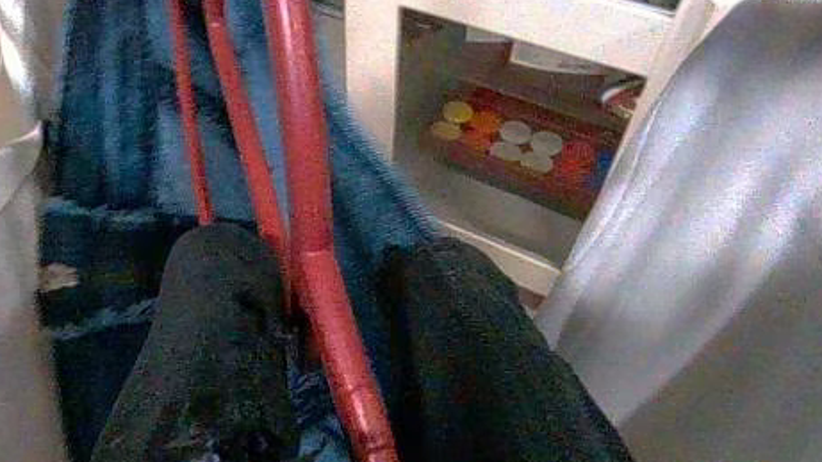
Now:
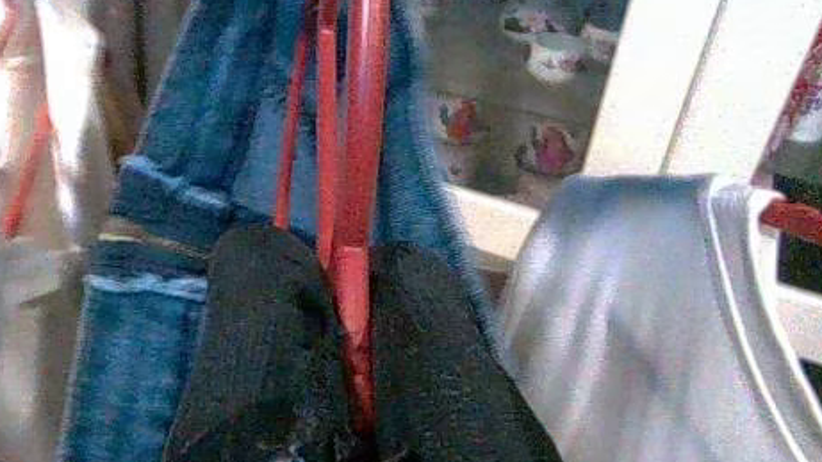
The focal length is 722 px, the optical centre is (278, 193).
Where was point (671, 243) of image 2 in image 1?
out of view
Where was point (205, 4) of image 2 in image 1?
moved
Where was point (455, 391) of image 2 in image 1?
on the gripper
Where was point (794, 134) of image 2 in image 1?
out of view
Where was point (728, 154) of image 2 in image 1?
out of view
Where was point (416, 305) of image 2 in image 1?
on the gripper
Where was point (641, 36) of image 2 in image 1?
out of view
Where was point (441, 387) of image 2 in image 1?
on the gripper
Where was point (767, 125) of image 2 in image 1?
out of view
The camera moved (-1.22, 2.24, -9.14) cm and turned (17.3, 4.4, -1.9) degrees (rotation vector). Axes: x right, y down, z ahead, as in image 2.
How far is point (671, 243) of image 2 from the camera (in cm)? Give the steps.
In image 1: out of view, so can't triangulate
Depth by eye: about 22.8 cm
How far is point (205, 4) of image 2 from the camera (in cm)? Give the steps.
In image 1: it moved, so can't triangulate
Depth by eye: about 16.6 cm
